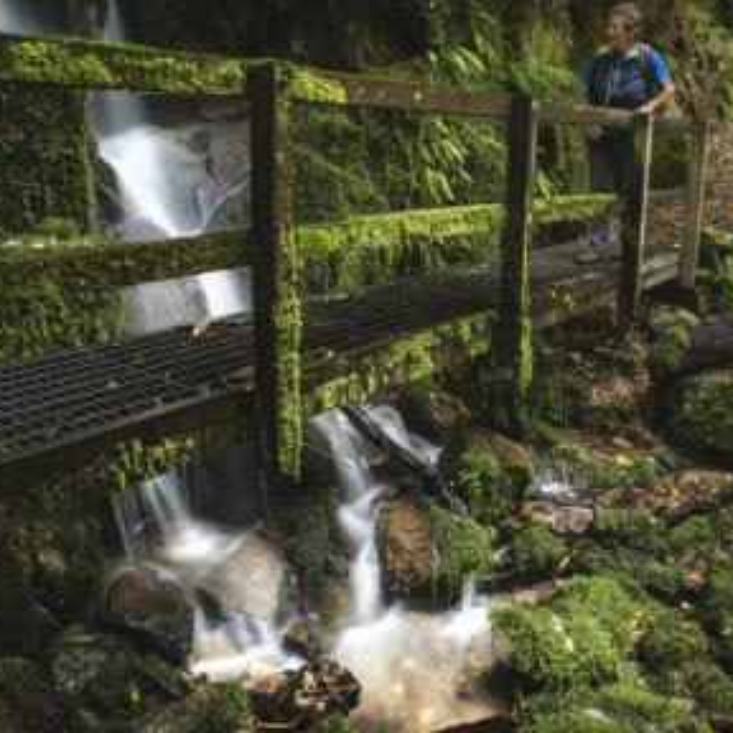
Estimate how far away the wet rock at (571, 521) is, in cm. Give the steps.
Edge pixels: (543, 518), (594, 521)
True size ≈ 38.1 cm
Size in pixels = √((594 - 543)² + (521 - 518)²) = 51 px
Focal length ≈ 820 px
Distance = focal length · true size / size in pixels = 820 · 38.1 / 51 = 612.6 cm
